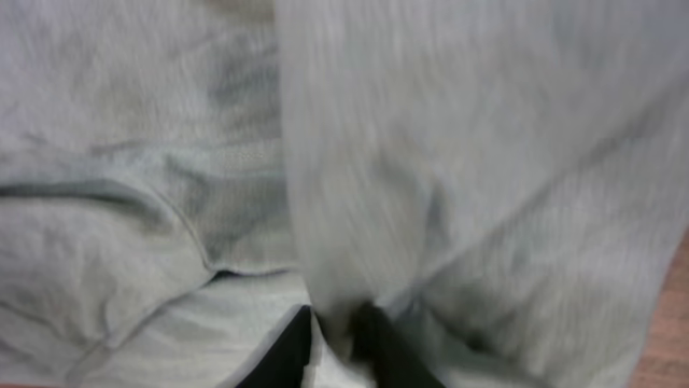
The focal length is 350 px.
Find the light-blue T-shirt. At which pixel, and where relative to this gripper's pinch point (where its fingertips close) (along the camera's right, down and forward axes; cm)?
(432, 162), offset (3.7, -4.7, 4.5)

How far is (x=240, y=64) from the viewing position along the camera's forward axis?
0.133 meters

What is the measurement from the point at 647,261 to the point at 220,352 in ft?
0.657

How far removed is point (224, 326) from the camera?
174 millimetres

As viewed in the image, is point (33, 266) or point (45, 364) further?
point (45, 364)

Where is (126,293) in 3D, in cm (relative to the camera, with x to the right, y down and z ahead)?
(-10.1, 4.7, 16.3)

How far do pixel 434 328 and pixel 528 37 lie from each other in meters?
0.124

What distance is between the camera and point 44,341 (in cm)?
18.0

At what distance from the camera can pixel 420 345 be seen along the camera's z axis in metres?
0.155

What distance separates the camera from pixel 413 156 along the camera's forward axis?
0.140 m

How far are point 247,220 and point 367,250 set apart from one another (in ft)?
0.171

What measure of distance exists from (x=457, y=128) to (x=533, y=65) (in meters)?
0.034

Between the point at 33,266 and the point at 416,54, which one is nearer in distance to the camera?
the point at 416,54

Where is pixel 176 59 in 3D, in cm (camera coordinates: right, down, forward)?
(-6.2, -5.0, 13.0)

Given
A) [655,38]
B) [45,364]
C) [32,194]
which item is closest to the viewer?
[655,38]

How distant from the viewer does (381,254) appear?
0.485 ft

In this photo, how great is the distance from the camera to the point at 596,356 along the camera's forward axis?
0.512ft

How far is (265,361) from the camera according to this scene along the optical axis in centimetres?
6.1
